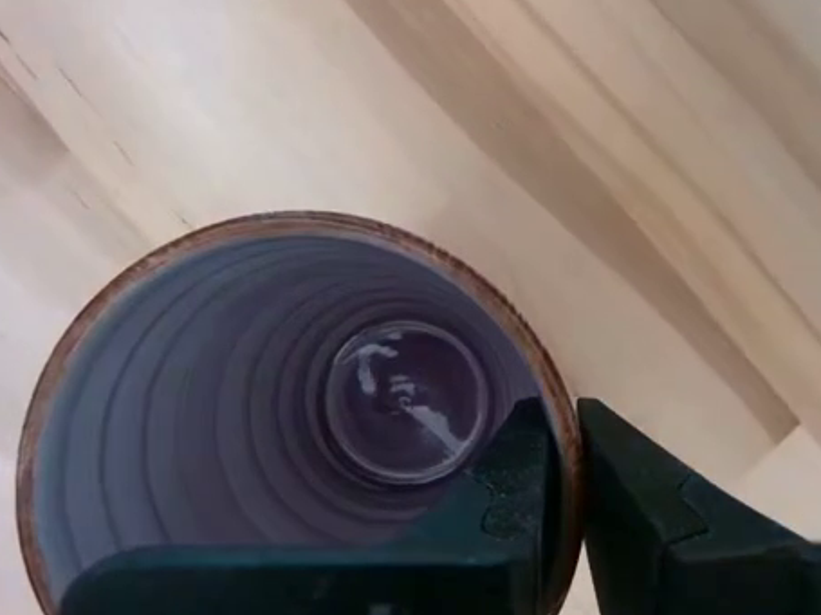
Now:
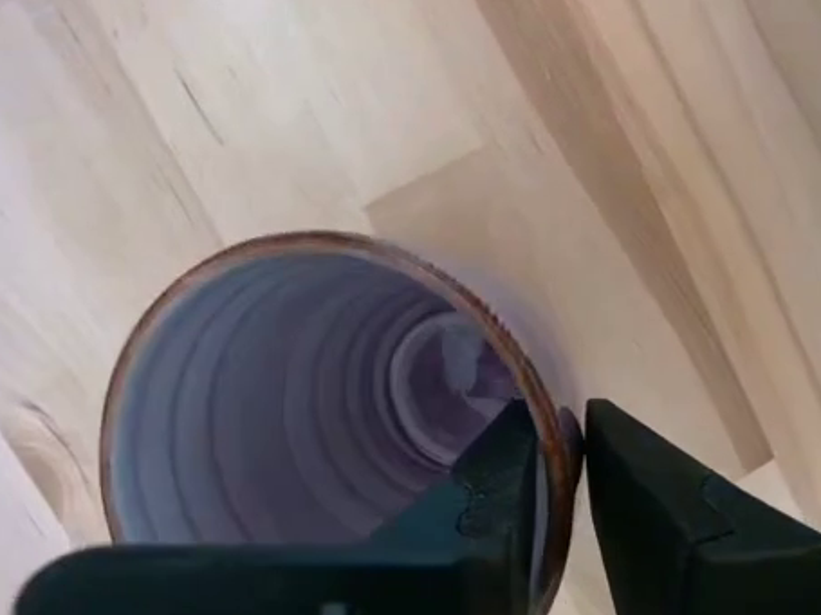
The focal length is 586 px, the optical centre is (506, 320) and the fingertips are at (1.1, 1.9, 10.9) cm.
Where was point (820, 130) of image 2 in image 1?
[766, 110]
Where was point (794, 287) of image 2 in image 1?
[781, 262]
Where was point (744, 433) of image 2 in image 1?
[768, 410]
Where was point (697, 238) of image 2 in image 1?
[675, 239]
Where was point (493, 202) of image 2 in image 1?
[461, 238]
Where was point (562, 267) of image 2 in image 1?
[551, 293]
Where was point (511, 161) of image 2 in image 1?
[471, 203]
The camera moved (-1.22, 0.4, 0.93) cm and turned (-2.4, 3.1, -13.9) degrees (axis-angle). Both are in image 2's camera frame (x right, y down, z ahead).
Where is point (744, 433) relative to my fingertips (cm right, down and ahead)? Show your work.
Match in image 1: (768, 410)
Lens distortion: small
Corrected for the turn = (768, 410) rotated by (2.4, -3.1, 13.9) degrees = (704, 438)
Parallax in x = 704 - 744 = -40 px
Pixels from centre = 704 - 506 = 198 px
Depth = (focal length * move right - pixels from centre * move ahead) / parallax = (586 * (-1.22) - 198 * 0.93) / (-40) = (-714.92 - 184.14) / (-40) = -899.06 / (-40) = 22.5 cm
Right of the camera = (x - centre x) * depth / focal length = (744 - 506) * 22.5 / 586 = 9.1 cm
Down from the camera = (y - centre y) * depth / focal length = (433 - 320) * 22.5 / 586 = 4.3 cm
From the fingertips = (right, down, depth) - fingertips = (9.1, 4.3, 22.5) - (1.1, 1.9, 10.9) = (8.0, 2.4, 11.6) cm
Between the fingers? no
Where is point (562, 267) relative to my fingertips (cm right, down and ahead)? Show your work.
Match in image 1: (551, 293)
Lens distortion: small
Corrected for the turn = (551, 293) rotated by (2.4, -3.1, 13.9) degrees = (528, 276)
Parallax in x = 528 - 562 = -34 px
Pixels from centre = 528 - 506 = 22 px
Depth = (focal length * move right - pixels from centre * move ahead) / parallax = (586 * (-1.22) - 22 * 0.93) / (-34) = (-714.92 - 20.46) / (-34) = -735.38 / (-34) = 21.6 cm
Right of the camera = (x - centre x) * depth / focal length = (562 - 506) * 21.6 / 586 = 2.1 cm
Down from the camera = (y - centre y) * depth / focal length = (267 - 320) * 21.6 / 586 = -2.0 cm
From the fingertips = (right, down, depth) - fingertips = (2.1, -2.0, 21.6) - (1.1, 1.9, 10.9) = (1.0, -3.9, 10.7) cm
Between the fingers? no
